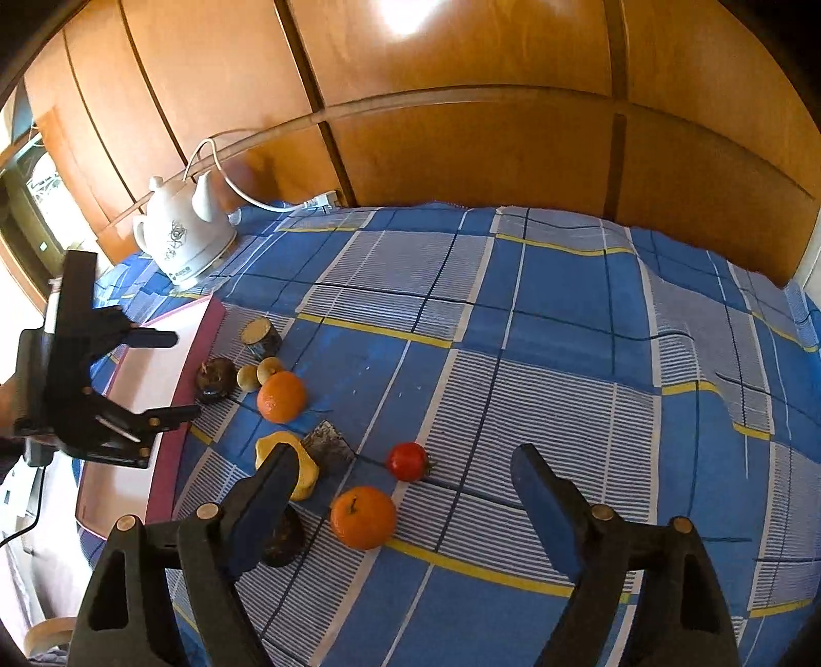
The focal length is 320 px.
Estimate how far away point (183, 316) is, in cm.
33.9
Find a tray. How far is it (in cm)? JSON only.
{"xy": [154, 370], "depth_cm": 31.8}
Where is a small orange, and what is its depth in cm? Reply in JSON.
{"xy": [363, 517], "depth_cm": 15.6}
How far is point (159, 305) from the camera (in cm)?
42.5
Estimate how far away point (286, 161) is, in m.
0.418
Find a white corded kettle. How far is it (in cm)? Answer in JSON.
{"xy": [185, 241], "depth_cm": 37.3}
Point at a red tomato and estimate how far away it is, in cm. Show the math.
Position in the image: (408, 462)
Edges: (386, 462), (429, 462)
Span in the image = 429 - 386 = 43 px
Actual span ~ 2.7 cm
Distance = focal length * actual span / span in the image = 320 * 2.7 / 43 = 20.1 cm
